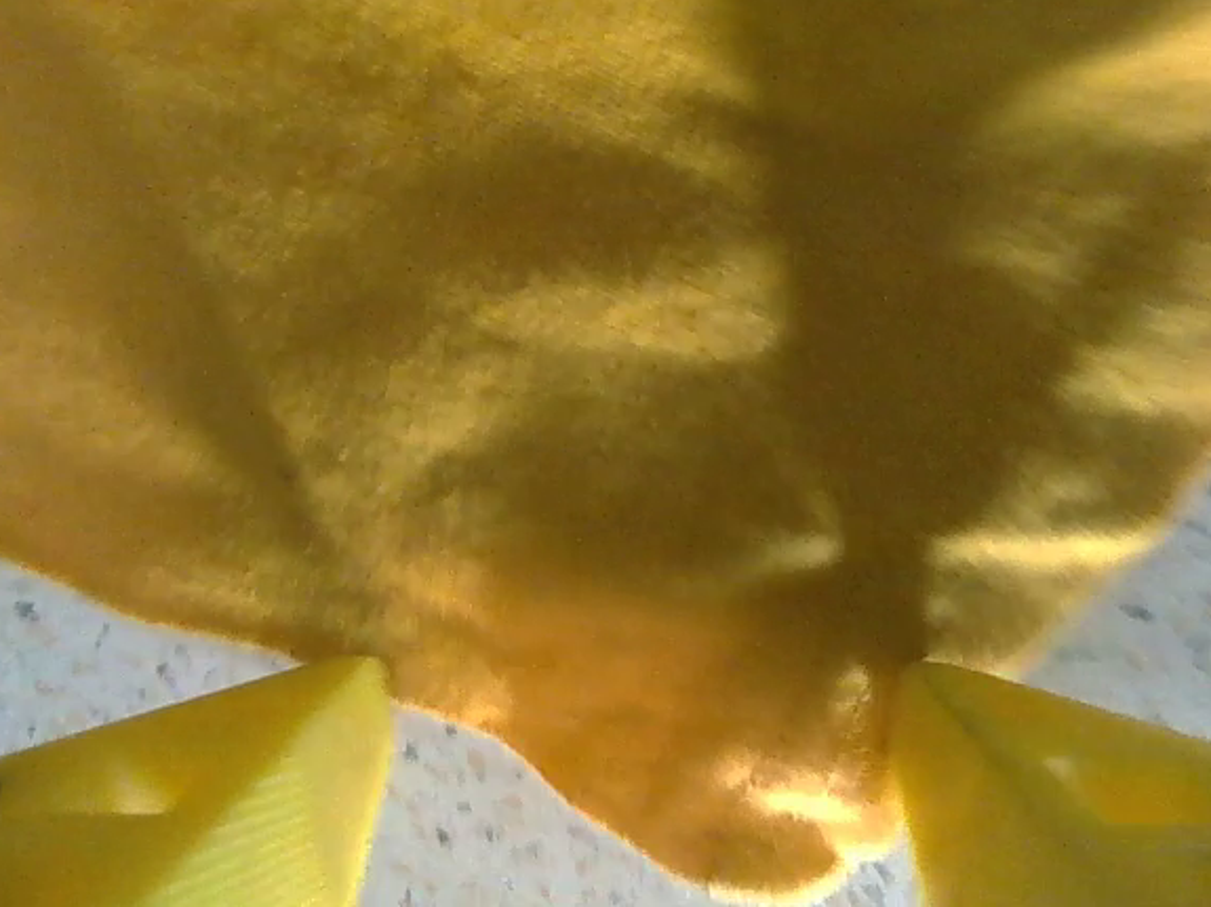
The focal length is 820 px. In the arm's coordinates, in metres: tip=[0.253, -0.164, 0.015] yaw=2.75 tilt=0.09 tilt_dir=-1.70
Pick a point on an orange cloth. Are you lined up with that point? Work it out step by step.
Orange cloth: at (586, 318)
Spot straight below the gripper: (637, 680)
Gap right in the picture ≈ -0.005 m
Gap up in the picture ≈ 0.043 m
Picture right, in the arm's axes = (cos(yaw), sin(yaw)) = (cos(2.75), sin(2.75)) = (-0.924, 0.382)
Picture up, in the arm's axes = (-sin(yaw), cos(yaw)) = (-0.382, -0.924)
Move = gap right · picture right + gap up · picture up = -0.005 · (-0.924, 0.382) + 0.043 · (-0.382, -0.924) = (-0.012, -0.042) m
Target = tip + move = (0.253, -0.164) + (-0.012, -0.042) = (0.241, -0.206) m
Distance to move = √((-0.012)² + (-0.042)²) = 0.044 m
Lined up (within 0.02 m)? 0.044 ≥ 0.02, so no
